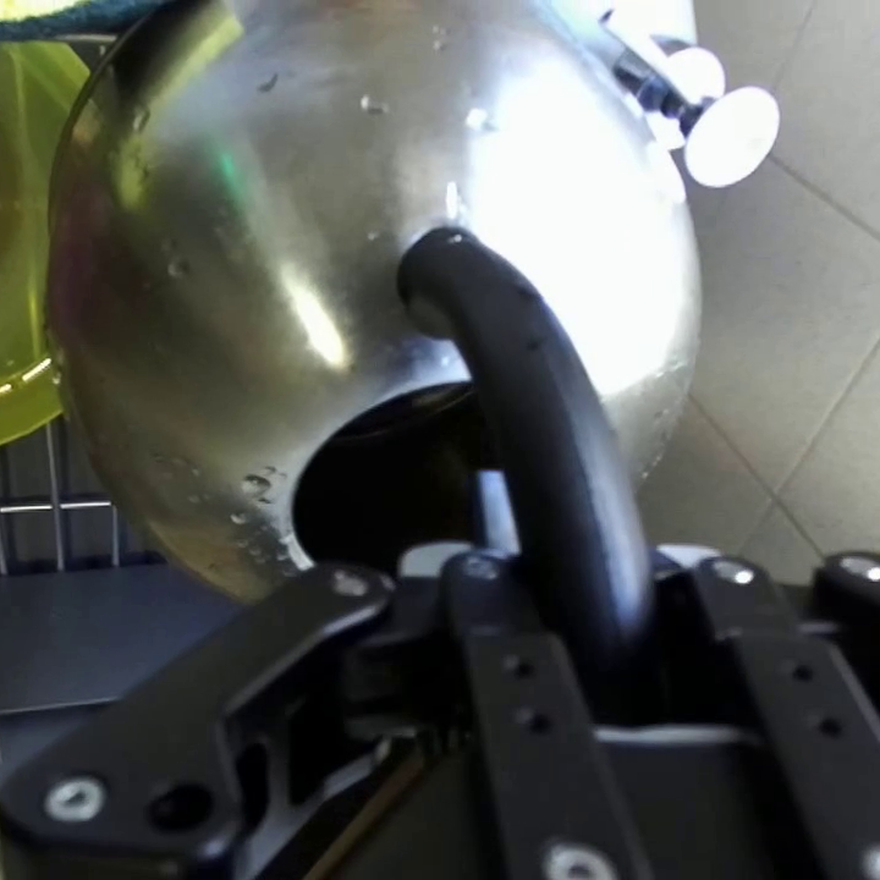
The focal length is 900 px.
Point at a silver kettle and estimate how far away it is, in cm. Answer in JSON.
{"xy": [302, 130], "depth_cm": 15.3}
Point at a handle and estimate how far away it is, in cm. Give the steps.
Pixel: (568, 478)
Endpoints: (508, 484), (616, 439)
Size in pixels = √((616 − 508)² + (484 − 439)²) = 117 px
Real size ≈ 1.5 cm
Distance = focal length × real size / size in pixels = 900 × 1.5 / 117 = 11.5 cm
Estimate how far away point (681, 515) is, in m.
0.438
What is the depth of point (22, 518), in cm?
48.4
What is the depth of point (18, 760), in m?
0.445
